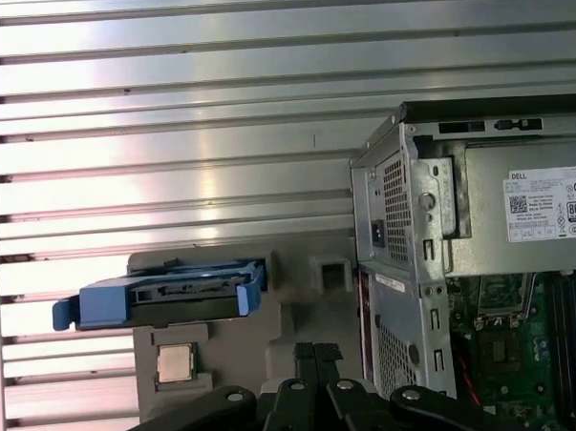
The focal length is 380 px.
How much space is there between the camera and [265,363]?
365mm

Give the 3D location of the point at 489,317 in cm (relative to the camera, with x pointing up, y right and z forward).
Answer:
(-9.7, 19.1, 35.6)

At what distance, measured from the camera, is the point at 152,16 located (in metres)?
0.388

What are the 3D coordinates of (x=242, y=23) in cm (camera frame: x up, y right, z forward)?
(19.9, -4.7, 38.9)

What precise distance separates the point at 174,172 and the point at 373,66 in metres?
0.230

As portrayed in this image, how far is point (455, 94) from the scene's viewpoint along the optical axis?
15.34 inches

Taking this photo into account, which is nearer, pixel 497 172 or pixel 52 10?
pixel 497 172

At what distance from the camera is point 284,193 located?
1.253 feet

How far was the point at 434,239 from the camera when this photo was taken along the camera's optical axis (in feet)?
0.683

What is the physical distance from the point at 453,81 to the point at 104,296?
14.81 inches

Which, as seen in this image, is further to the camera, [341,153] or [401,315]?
[341,153]

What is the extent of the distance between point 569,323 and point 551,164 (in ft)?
0.712

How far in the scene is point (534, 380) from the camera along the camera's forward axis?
14.14 inches

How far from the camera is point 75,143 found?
0.381 meters

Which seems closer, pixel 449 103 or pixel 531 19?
pixel 449 103

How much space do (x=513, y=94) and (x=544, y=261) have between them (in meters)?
0.243

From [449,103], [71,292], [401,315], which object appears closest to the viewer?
[449,103]

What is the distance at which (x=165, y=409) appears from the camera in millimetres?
354

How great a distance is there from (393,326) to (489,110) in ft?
0.497

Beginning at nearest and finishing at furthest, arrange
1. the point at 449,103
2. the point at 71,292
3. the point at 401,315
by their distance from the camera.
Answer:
the point at 449,103 < the point at 401,315 < the point at 71,292

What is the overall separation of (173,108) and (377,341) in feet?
0.967

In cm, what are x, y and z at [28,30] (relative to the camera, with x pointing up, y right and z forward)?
(19.0, -26.6, 38.5)

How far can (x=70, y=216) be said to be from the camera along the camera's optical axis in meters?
0.378
